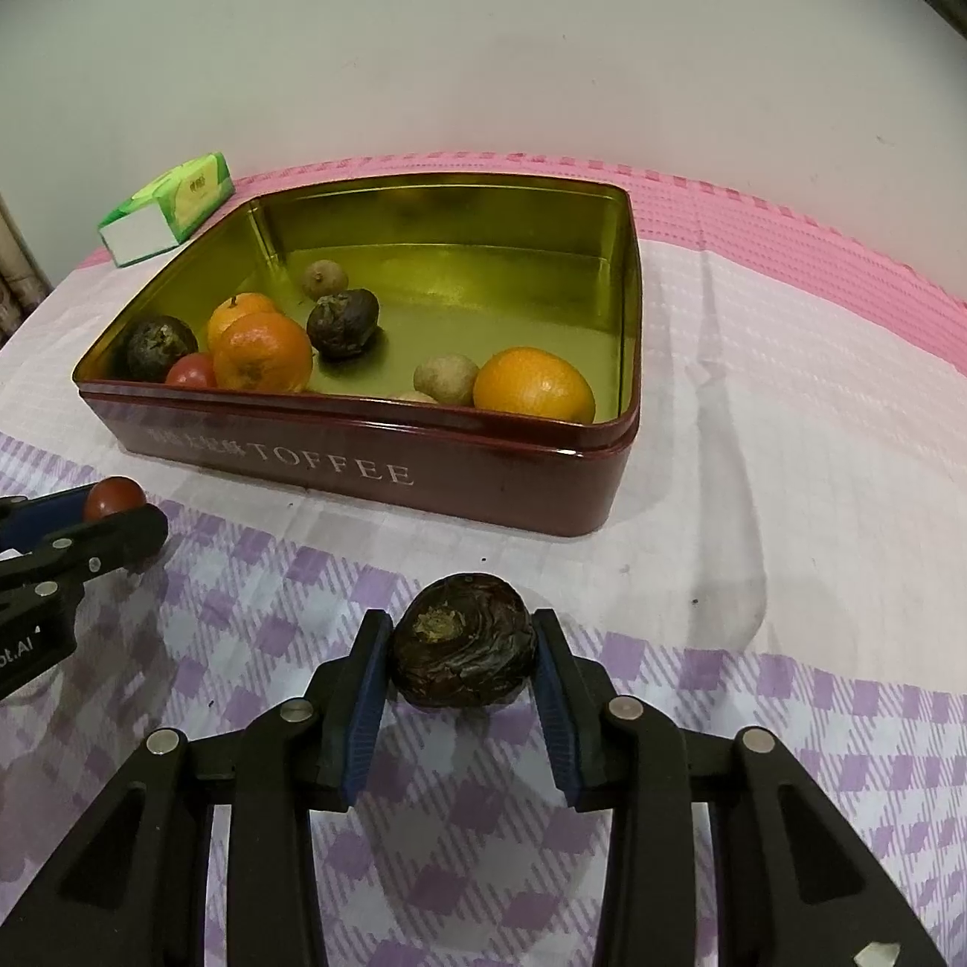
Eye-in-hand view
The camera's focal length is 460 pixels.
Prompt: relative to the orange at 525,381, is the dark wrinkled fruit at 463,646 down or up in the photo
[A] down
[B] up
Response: A

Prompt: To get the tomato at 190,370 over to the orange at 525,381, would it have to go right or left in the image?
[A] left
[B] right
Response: B

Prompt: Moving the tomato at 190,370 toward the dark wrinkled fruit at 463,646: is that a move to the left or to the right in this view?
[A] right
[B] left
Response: A

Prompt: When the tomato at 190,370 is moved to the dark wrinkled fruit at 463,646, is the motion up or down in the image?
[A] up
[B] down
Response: B

